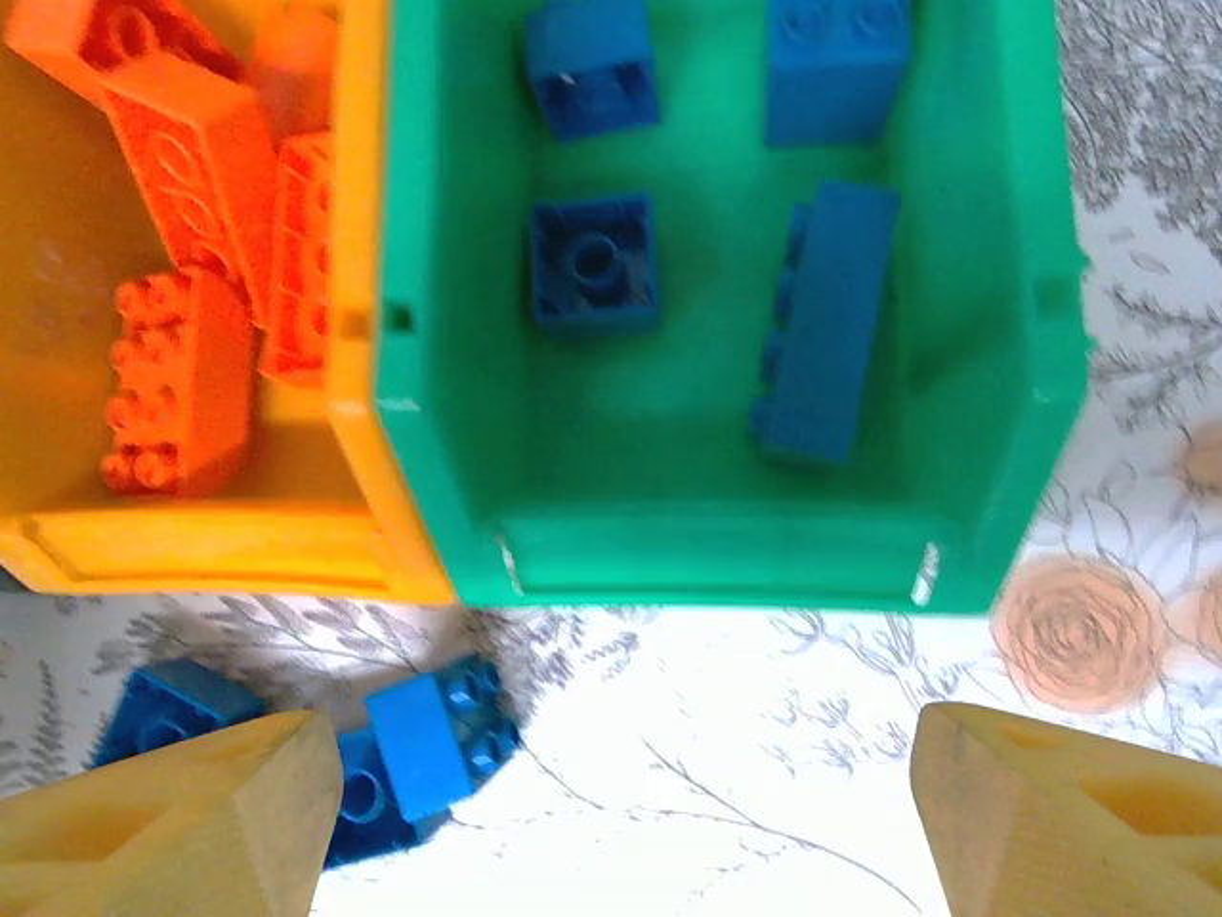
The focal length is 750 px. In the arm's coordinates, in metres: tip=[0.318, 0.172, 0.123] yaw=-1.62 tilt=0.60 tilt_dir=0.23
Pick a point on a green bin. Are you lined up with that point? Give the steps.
Green bin: pixel (993, 383)
Where the gripper would land if lowered straight down: (699, 646)
Error right in the picture ≈ 0.060 m
Error up in the picture ≈ 0.053 m
Picture right, in the arm's axes = (cos(yaw), sin(yaw)) = (cos(-1.62), sin(-1.62)) = (-0.049, -0.999)
Picture up, in the arm's axes = (-sin(yaw), cos(yaw)) = (0.999, -0.049)
Move = error right · picture right + error up · picture up = 0.060 · (-0.049, -0.999) + 0.053 · (0.999, -0.049) = (0.050, -0.063) m
Target = tip + move = (0.318, 0.172) + (0.050, -0.063) = (0.368, 0.109) m
Distance to move = √(0.050² + (-0.063)²) = 0.080 m
Lined up (within 0.02 m)? 0.080 ≥ 0.02, so no
